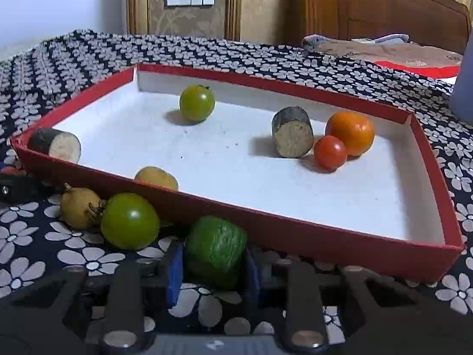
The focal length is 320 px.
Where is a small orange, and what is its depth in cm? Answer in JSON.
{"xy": [355, 129], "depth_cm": 24.7}
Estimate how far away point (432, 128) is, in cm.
34.2
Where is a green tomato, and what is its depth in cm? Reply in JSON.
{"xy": [129, 226], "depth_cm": 16.7}
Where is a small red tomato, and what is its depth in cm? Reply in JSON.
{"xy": [328, 150], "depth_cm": 23.9}
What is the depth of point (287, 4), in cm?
117.9
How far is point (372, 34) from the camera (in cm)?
128.4
